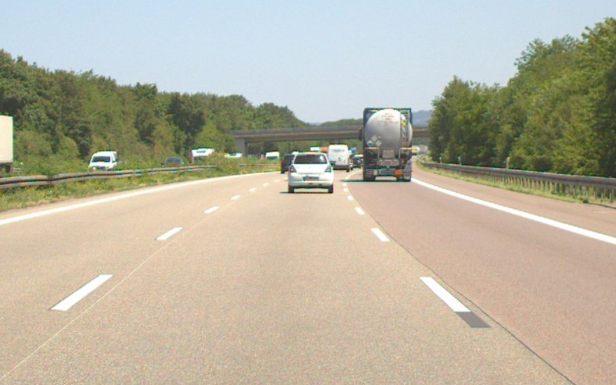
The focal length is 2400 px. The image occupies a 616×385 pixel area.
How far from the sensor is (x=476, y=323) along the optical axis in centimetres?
2142

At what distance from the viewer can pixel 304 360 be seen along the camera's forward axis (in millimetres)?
17491

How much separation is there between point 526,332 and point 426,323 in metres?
1.41

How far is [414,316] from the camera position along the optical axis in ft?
72.6

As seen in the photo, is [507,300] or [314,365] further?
[507,300]

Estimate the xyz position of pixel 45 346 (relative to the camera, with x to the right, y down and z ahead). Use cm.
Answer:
(-202, 118, 1846)

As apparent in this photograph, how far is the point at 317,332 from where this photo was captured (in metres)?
20.0

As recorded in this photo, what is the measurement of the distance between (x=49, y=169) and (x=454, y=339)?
195ft

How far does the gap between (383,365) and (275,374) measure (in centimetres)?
97

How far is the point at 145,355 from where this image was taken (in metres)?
17.7

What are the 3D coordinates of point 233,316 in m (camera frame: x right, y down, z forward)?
(-0.68, 1.13, 21.83)

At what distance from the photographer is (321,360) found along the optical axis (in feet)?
57.5

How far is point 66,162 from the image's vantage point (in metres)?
79.3

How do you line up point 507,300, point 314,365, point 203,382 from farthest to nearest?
point 507,300 > point 314,365 > point 203,382

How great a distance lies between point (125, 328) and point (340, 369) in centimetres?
414

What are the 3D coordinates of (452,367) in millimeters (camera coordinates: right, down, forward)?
(1024, 1233, 17068)

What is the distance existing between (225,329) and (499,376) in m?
4.48

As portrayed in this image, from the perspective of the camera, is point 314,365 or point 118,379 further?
point 314,365

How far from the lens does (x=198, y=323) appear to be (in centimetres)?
2080

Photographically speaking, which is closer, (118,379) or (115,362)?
(118,379)

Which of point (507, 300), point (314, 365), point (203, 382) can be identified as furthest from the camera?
point (507, 300)

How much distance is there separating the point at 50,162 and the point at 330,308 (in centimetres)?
5671

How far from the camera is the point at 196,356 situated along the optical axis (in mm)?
17805
